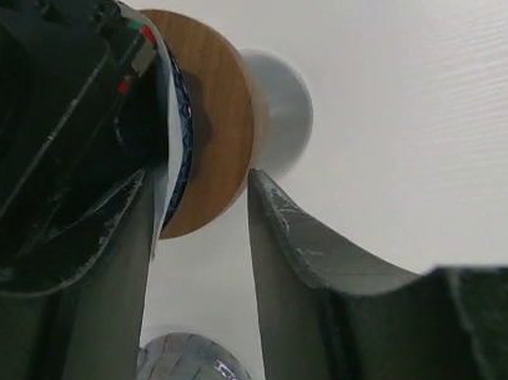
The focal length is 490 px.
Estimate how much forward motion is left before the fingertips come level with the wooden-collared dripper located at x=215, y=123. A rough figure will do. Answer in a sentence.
Moving straight along its axis, the tool tip reaches the level of the wooden-collared dripper located at x=215, y=123 after 4 centimetres.

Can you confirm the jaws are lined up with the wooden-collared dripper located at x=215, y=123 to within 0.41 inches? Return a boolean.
false

